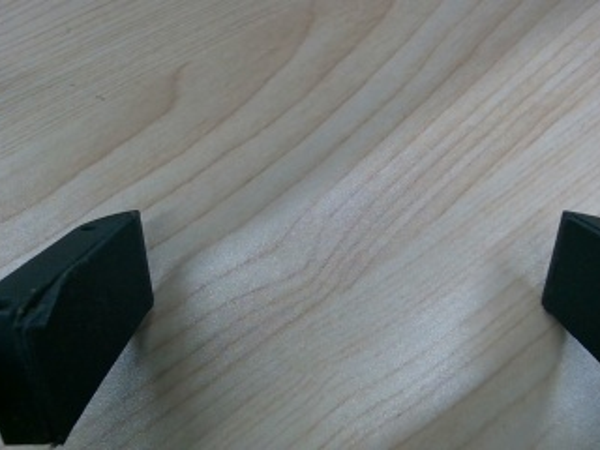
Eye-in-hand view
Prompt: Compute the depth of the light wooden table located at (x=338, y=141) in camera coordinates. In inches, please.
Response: 6.3

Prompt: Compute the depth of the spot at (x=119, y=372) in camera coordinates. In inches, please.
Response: 5.0

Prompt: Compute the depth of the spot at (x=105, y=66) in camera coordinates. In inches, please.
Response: 7.0

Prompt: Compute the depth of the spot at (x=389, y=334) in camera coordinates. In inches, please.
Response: 5.1

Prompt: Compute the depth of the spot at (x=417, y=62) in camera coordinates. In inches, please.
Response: 6.9

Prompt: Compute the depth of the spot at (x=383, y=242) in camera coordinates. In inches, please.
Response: 5.6

